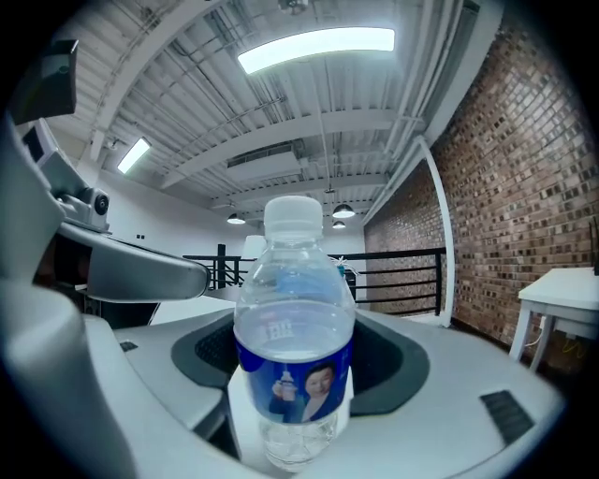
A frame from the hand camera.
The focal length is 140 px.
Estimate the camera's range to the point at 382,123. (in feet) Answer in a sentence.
I'd say 4.5 ft.
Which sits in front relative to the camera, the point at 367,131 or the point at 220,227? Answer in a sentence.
The point at 367,131 is nearer.
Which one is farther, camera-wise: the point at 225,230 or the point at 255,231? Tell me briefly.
Farther: the point at 255,231
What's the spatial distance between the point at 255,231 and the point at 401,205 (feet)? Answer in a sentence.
They're about 18.2 ft apart.
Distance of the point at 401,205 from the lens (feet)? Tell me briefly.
About 7.9 ft.
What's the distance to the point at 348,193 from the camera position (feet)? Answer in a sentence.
I'd estimate 13.0 ft.
